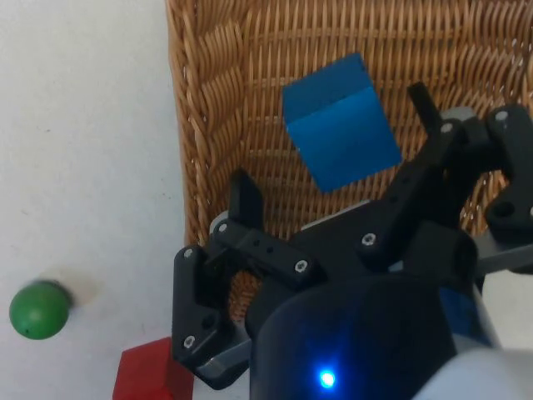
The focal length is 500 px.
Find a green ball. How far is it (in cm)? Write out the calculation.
Position in the image: (38, 309)
Edge pixels: (21, 334), (60, 283)
Size in the image = √((60 - 21)² + (334 - 283)²) = 64 px
Real size ≈ 4.8 cm
Depth = focal length · real size / size in the image = 500 · 4.8 / 64 = 37.5 cm
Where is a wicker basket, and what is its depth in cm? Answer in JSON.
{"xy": [208, 101], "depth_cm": 27.0}
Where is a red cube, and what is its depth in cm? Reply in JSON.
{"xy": [155, 372], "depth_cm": 42.9}
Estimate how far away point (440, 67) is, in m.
0.304
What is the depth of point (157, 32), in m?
0.301
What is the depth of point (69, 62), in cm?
30.9
